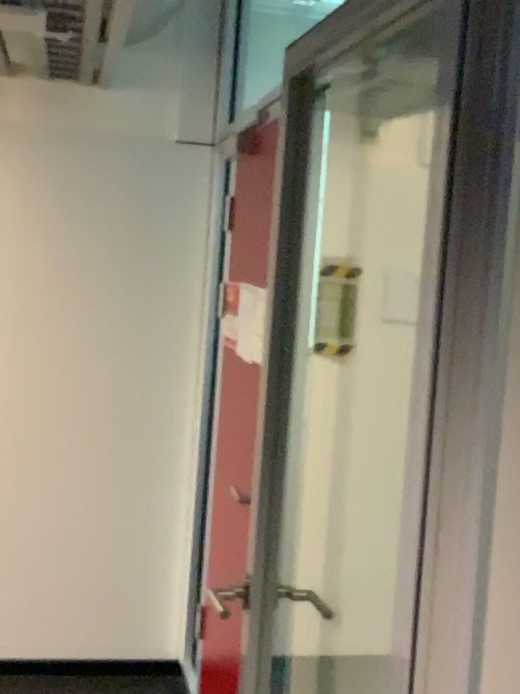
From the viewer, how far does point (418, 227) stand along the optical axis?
197 centimetres

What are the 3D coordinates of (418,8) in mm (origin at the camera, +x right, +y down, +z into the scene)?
(208, -443, 1459)

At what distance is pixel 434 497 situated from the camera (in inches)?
50.4

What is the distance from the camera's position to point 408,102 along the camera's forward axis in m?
2.08

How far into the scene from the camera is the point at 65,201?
14.1 feet

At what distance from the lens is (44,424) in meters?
4.36

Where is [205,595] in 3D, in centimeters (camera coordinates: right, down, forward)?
(-19, 86, 386)

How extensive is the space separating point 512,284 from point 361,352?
0.90 metres

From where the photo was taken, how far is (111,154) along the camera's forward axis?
171 inches

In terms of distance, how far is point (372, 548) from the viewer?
1962 millimetres

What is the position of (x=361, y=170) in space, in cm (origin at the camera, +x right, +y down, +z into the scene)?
(20, -35, 218)

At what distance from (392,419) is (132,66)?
2774 millimetres

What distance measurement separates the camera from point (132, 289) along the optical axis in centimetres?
438

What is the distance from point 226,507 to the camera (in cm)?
390
